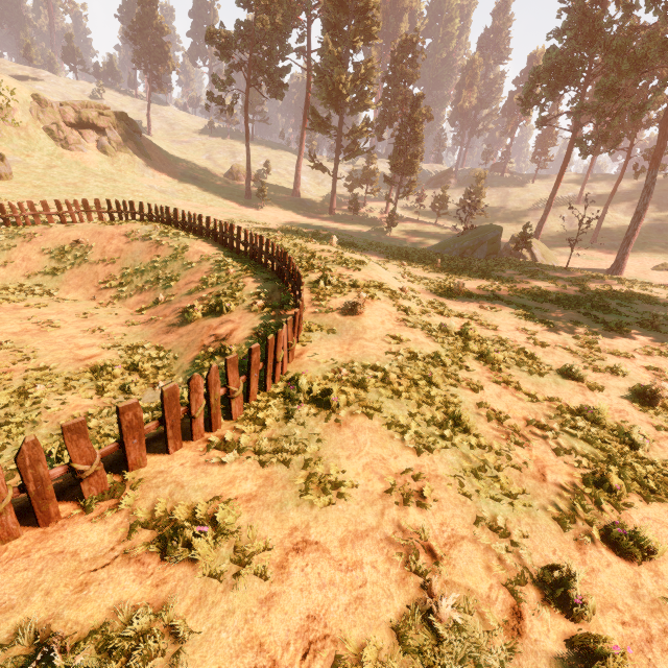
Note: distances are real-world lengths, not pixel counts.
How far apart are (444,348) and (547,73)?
36026mm

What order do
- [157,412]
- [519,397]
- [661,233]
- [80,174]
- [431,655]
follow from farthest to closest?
[661,233], [80,174], [519,397], [157,412], [431,655]

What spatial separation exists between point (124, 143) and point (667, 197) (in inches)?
3455

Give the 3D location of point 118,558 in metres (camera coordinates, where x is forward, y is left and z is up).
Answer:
(3.86, 2.49, -2.60)

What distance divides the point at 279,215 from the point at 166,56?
52350mm

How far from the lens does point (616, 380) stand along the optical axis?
10617 millimetres

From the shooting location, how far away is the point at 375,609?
3.71 meters

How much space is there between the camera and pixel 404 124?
44281 mm

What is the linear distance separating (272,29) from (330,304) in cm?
4930

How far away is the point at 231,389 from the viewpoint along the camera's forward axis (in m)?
6.27

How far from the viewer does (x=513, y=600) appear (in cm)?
400

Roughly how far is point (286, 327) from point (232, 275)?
7.89 meters

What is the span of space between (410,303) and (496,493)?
9.30m

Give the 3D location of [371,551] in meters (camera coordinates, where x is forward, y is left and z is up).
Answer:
(4.32, -0.48, -2.81)

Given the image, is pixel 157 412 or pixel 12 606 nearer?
pixel 12 606

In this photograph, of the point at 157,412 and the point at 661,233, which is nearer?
the point at 157,412

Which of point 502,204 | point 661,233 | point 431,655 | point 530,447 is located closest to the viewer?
point 431,655

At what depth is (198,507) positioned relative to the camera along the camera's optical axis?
4.45 metres

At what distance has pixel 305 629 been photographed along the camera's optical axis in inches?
135

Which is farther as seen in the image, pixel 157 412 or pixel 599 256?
pixel 599 256

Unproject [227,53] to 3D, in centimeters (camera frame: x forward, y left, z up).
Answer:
(4241, 1358, 3558)

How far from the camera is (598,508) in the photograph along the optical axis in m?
5.55

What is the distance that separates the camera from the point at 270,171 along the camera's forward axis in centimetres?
6994
